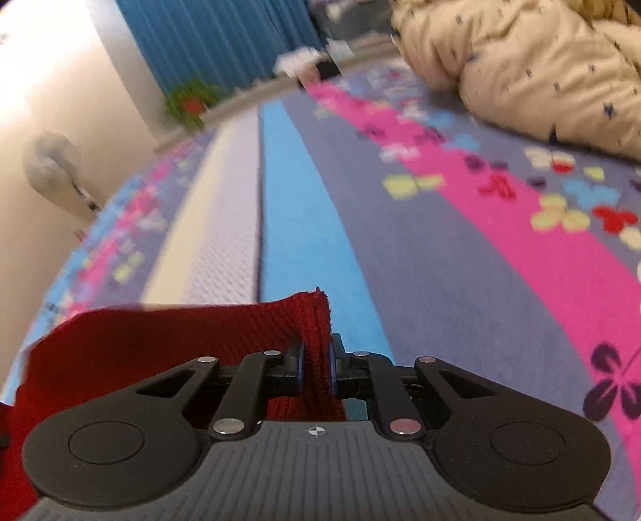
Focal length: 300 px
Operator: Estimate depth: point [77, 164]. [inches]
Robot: 53.8 in.
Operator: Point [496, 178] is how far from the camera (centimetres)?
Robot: 31.5 cm.
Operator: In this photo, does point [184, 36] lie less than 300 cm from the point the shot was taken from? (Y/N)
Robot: Y.
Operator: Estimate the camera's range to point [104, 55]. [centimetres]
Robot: 117.4 cm.
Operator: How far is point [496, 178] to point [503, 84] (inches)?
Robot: 7.1 in.
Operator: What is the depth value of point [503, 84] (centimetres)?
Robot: 32.9 cm.
